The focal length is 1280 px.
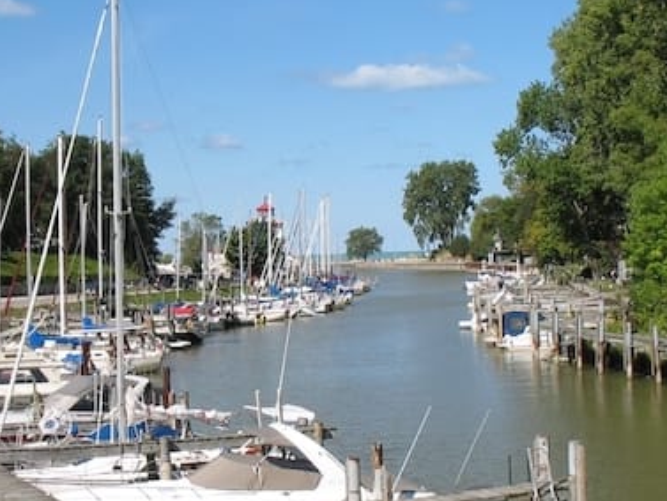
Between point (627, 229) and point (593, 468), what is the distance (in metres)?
34.6

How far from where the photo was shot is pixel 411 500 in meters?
21.4

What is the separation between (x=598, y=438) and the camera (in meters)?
37.7

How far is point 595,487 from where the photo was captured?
3009cm

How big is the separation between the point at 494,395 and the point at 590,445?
12.4m

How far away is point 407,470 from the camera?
31.9 metres

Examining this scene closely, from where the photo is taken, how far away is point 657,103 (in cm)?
5725

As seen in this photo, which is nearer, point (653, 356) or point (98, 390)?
point (98, 390)

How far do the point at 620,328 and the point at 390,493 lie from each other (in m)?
40.0

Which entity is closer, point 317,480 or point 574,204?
point 317,480

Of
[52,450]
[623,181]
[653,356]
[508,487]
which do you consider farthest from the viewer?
[623,181]

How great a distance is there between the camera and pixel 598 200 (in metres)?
73.7

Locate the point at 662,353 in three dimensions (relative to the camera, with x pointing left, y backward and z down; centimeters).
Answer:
(-1309, -5119, 410)

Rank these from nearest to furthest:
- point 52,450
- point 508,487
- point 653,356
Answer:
1. point 508,487
2. point 52,450
3. point 653,356

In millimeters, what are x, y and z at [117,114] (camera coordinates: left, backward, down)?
(5306, -31654, -3336)

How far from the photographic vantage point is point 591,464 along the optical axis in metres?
33.1

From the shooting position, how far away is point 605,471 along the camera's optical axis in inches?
1263

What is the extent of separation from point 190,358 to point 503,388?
23518mm

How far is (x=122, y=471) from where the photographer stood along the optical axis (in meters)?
24.9

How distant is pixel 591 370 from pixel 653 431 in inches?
672

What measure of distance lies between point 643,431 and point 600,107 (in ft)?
106

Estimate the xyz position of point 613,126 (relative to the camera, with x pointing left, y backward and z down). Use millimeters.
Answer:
(-14110, -65630, -6219)

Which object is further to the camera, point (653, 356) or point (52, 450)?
point (653, 356)
